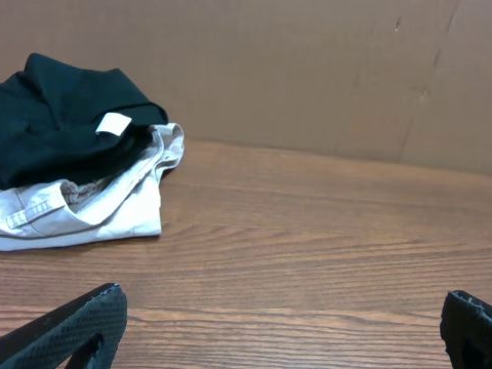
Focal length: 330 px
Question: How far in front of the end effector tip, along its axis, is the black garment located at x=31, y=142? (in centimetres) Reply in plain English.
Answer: The along-axis distance from the fingertips to the black garment located at x=31, y=142 works out to 20.2 centimetres.

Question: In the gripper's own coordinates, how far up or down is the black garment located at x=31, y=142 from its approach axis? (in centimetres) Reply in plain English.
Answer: For the arm to point straight at the black garment located at x=31, y=142, its up/down shift in the gripper frame is 2.1 centimetres down.

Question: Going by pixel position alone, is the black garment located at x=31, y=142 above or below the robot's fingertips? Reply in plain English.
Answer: In the 2D image, the black garment located at x=31, y=142 is above the robot's fingertips.

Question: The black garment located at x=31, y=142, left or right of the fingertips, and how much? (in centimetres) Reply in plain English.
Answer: For the fingers to line up with the black garment located at x=31, y=142, the hand should shift 22.2 centimetres to the left.

